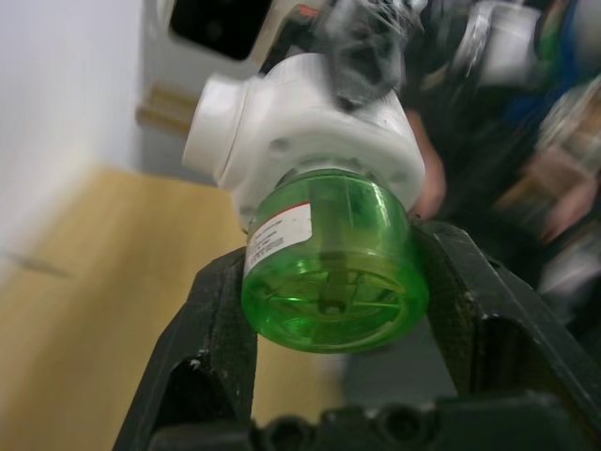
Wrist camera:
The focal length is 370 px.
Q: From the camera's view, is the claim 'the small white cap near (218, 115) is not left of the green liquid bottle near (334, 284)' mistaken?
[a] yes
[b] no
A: [a]
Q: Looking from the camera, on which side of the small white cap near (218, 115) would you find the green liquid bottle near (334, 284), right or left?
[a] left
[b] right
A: [b]
